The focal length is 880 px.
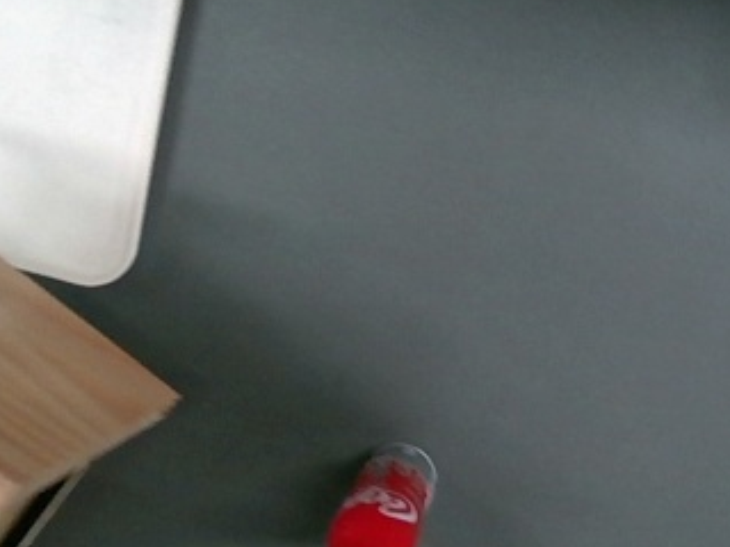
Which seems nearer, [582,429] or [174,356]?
[582,429]

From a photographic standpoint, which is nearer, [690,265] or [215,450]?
[690,265]

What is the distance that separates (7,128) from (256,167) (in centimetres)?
17.0

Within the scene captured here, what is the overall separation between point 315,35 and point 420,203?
129mm

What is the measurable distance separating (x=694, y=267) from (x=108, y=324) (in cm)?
41.2

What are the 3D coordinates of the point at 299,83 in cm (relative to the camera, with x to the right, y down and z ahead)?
(-4.0, -12.6, 60.7)

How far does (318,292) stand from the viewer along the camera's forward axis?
626mm

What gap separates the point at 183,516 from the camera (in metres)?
0.670

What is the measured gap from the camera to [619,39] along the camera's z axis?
56.4cm

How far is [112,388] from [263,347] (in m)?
0.195

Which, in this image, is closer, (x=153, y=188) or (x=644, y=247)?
(x=644, y=247)

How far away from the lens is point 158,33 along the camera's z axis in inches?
24.31

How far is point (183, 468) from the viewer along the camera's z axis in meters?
0.664

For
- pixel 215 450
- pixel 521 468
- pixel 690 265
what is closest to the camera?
pixel 690 265

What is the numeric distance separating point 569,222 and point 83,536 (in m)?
0.429

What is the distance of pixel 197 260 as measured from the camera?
638mm

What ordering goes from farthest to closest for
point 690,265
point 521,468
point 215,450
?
point 215,450 → point 521,468 → point 690,265

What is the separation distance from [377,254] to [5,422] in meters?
0.299

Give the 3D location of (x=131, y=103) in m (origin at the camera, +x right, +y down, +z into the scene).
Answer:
(-0.152, -0.112, 0.628)

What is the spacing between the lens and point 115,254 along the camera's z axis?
646 mm

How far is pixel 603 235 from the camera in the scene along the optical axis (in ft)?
1.916

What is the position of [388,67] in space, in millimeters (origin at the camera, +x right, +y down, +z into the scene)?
(18, -136, 594)

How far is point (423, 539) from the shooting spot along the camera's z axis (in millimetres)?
638
